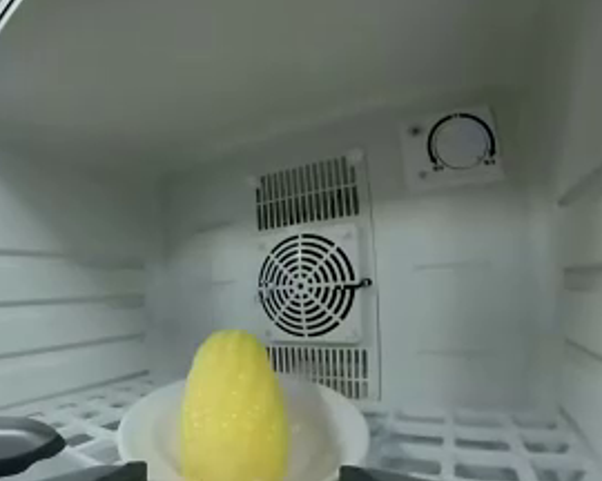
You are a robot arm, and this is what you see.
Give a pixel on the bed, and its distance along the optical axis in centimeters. The camera can't see the bed from here.
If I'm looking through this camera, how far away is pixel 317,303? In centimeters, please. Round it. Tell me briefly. Looking through the camera, pixel 317,303 is about 25cm away.
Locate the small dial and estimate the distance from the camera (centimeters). 458,143, 23cm
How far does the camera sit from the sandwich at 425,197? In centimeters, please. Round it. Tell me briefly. I don't see a sandwich.
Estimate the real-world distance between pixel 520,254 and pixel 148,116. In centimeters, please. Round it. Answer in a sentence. The direct distance between pixel 520,254 and pixel 148,116 works out to 28cm.
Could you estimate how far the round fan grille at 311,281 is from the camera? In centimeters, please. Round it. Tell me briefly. The depth at the round fan grille at 311,281 is 26cm.
